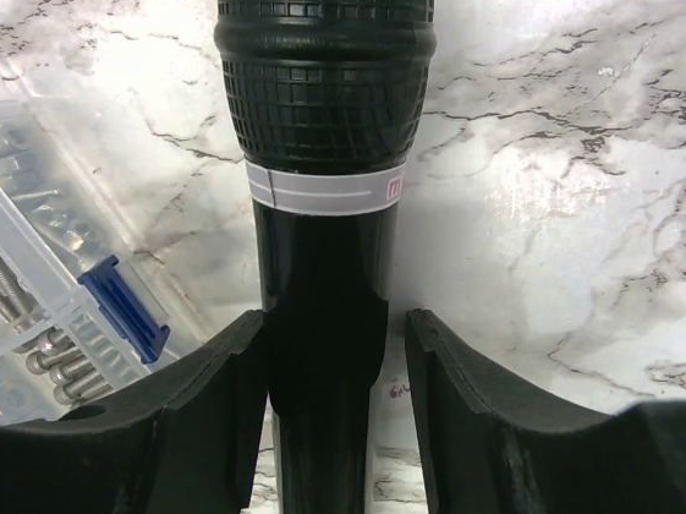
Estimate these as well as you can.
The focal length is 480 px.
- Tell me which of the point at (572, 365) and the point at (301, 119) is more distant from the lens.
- the point at (572, 365)
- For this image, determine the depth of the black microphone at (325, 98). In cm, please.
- 8.6 centimetres
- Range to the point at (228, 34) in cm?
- 8.8 centimetres
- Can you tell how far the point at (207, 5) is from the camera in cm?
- 12.4 centimetres
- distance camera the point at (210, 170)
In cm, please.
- 14.0 centimetres
